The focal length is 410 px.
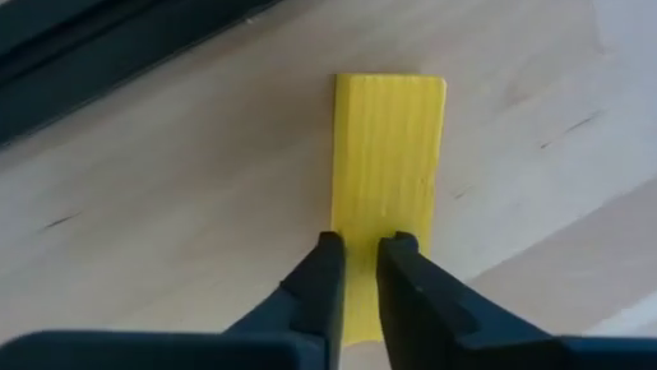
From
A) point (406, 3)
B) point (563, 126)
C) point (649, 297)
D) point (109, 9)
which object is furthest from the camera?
point (649, 297)

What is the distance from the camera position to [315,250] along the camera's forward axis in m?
0.095

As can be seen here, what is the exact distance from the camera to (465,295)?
72 mm

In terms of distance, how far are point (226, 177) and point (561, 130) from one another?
97mm

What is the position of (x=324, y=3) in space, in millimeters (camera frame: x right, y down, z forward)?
(-1, -43, 97)

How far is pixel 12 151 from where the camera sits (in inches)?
3.52

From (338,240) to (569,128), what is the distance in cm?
7.8

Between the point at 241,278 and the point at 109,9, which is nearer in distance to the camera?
the point at 109,9

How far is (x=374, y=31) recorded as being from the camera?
101 millimetres

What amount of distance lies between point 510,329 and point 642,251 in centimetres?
11.7

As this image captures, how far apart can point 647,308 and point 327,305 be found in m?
0.147

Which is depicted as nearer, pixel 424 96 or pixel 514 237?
pixel 424 96

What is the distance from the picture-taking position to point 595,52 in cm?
11.7

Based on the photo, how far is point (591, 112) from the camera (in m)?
0.123

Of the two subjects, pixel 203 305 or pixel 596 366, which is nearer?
pixel 596 366

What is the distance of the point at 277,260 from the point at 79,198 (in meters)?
0.051

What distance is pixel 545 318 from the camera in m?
0.143

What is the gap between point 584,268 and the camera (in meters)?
0.140

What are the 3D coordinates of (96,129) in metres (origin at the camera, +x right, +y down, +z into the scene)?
(-0.053, -0.013, 0.093)

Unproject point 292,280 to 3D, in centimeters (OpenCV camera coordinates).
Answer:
(-0.7, 1.8, 7.8)

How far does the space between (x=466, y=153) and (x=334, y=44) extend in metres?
0.048

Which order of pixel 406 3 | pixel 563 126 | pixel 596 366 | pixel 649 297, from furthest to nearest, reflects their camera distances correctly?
pixel 649 297, pixel 563 126, pixel 406 3, pixel 596 366

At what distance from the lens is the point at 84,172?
3.73 inches
